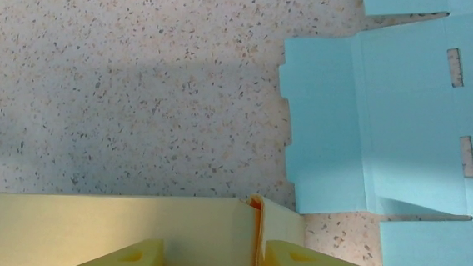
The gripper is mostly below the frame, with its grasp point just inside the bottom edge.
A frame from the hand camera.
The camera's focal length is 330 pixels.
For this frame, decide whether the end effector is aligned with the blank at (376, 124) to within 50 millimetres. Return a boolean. False
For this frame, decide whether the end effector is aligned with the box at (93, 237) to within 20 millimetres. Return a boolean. False
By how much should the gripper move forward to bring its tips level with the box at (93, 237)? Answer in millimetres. Something like 12 millimetres.
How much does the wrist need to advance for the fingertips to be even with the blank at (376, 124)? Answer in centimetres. Approximately 8.9 centimetres.
